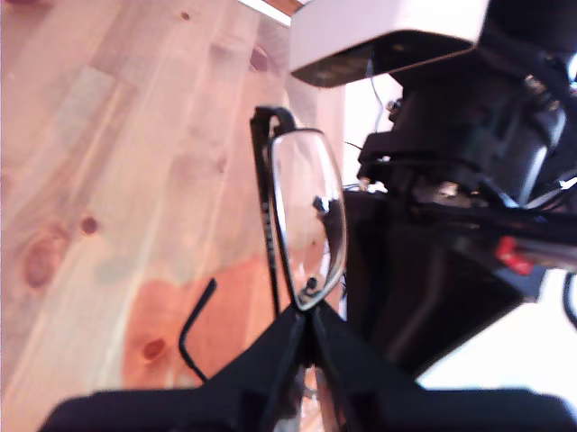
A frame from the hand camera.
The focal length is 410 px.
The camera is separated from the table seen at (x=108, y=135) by 345 millimetres.
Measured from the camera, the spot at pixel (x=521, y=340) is 461 millimetres away.
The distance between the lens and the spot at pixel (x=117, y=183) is 330 millimetres.
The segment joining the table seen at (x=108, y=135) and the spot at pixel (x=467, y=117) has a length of 295 millimetres.
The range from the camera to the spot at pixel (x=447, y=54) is 118 millimetres.
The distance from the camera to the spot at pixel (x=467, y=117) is 151 millimetres.
